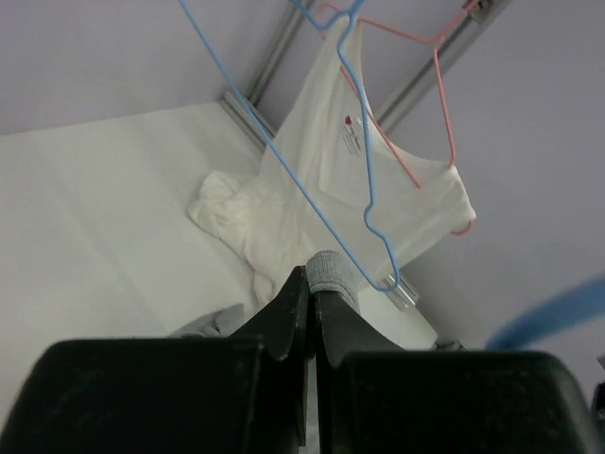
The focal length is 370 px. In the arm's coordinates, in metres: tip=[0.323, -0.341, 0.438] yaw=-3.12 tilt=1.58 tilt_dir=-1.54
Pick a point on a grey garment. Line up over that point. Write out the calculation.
Grey garment: at (328, 269)
Where the gripper would land: (142, 447)
Gap right in the image ≈ -0.003 m
Gap up in the image ≈ -0.010 m, ignoring height (the point only appears above the landing spot because of the viewpoint)
Image right, in the arm's axes = (cos(yaw), sin(yaw)) = (cos(-3.12), sin(-3.12)) = (-1.000, -0.022)
Image up, in the arm's axes = (-sin(yaw), cos(yaw)) = (0.022, -1.000)
Move = gap right · image right + gap up · image up = -0.003 · (-1.000, -0.022) + (-0.010) · (0.022, -1.000) = (0.003, 0.010) m
Target = tip + move = (0.323, -0.341) + (0.003, 0.010) = (0.326, -0.331) m
Length of the move = √(0.003² + 0.010²) = 0.010 m
Lined up already (within 0.02 m)? 0.010 < 0.02, so yes
